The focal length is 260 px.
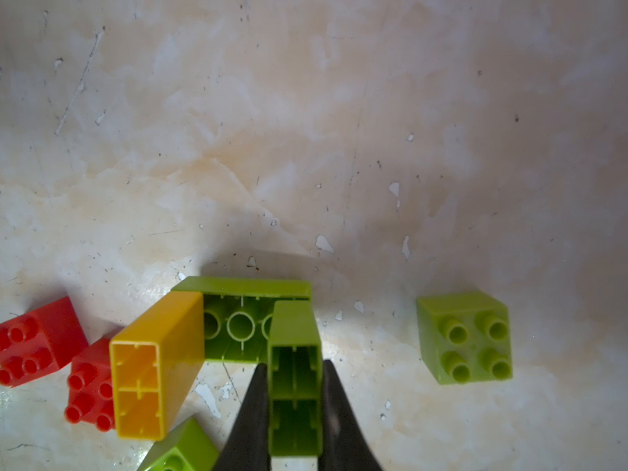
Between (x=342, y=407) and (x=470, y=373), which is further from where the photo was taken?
(x=470, y=373)

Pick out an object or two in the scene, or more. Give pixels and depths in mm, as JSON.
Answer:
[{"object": "long lime brick", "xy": [242, 322], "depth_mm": 119}, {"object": "yellow leg", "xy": [156, 367], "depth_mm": 79}, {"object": "green leg", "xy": [293, 338], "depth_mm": 78}]

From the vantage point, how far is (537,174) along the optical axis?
0.134 m

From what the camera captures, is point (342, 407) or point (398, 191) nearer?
point (342, 407)

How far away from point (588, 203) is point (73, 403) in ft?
0.867

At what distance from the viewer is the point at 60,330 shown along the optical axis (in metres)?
0.131

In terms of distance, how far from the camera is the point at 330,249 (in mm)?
138

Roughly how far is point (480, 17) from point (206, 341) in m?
0.187

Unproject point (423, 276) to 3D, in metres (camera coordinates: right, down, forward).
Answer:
(0.055, 0.019, 0.140)

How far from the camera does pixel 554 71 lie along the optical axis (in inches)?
5.06

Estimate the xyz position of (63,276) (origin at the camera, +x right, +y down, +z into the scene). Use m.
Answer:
(-0.143, 0.022, 0.138)

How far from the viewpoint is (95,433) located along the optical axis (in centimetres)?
15.0

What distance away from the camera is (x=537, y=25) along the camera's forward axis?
0.413ft

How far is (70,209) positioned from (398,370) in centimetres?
19.5

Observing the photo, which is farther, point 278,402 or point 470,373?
point 470,373

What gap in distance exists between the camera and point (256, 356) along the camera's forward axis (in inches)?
4.63

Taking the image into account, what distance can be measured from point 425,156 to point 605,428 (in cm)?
15.7

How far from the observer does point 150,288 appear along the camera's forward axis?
0.139 metres
